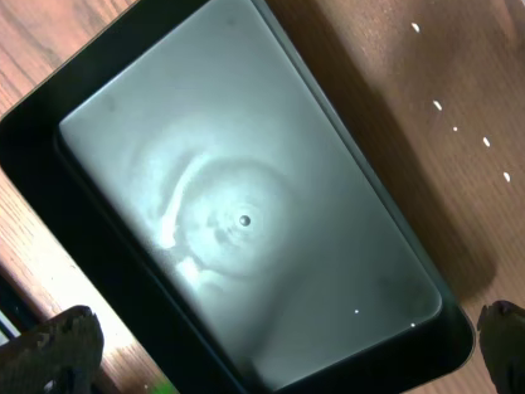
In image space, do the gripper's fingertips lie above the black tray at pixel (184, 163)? No.
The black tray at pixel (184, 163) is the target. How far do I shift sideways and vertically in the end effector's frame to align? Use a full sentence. The sideways and vertical offset from the gripper's axis to the black tray at pixel (184, 163) is 6.7 centimetres to the left and 3.6 centimetres down.
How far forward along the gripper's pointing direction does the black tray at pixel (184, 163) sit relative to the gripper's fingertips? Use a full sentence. The gripper's remaining advance to be level with the black tray at pixel (184, 163) is 17.7 centimetres.
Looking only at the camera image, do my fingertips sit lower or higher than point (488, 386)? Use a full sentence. In the camera image, the fingertips appear higher than point (488, 386).
